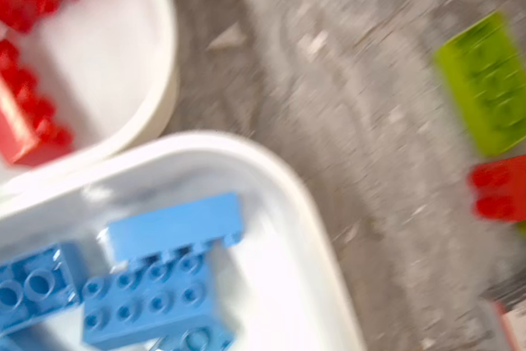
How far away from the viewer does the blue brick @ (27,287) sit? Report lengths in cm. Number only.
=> 18.5
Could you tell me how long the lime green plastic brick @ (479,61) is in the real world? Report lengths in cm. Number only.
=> 6.4
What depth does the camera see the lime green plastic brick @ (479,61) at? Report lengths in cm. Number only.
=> 20.7
